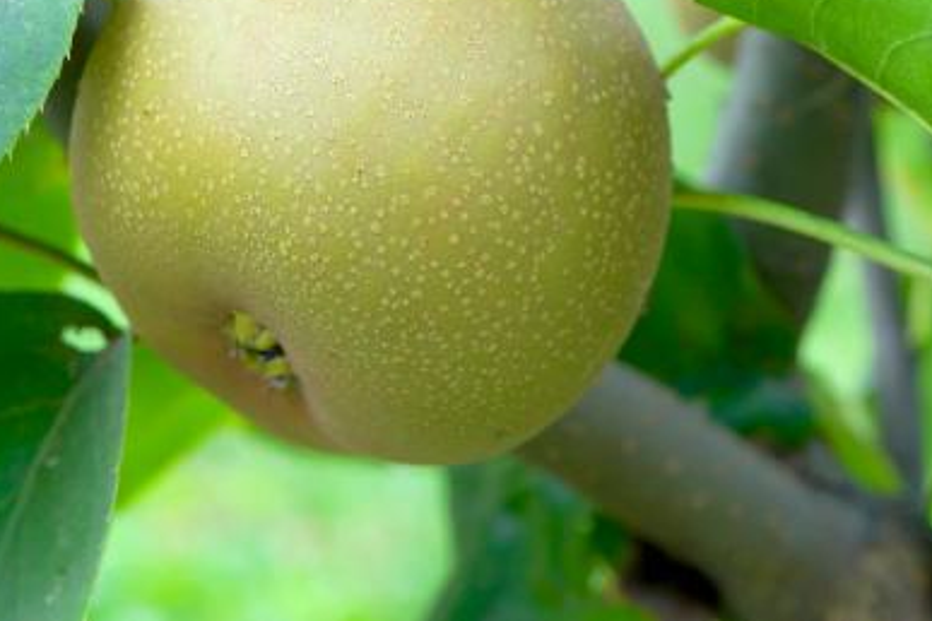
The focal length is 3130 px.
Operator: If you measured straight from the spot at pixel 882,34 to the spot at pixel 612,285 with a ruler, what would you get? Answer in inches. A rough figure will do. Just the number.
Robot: 2
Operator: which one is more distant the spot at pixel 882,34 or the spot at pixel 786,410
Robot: spot at pixel 786,410
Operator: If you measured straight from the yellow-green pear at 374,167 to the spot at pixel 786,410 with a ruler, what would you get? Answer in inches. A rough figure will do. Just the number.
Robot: 8
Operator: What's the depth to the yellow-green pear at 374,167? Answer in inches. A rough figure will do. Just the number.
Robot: 16
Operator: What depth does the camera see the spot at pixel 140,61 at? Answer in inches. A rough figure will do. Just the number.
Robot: 16
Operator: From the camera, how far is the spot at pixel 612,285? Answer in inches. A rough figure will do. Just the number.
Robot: 16
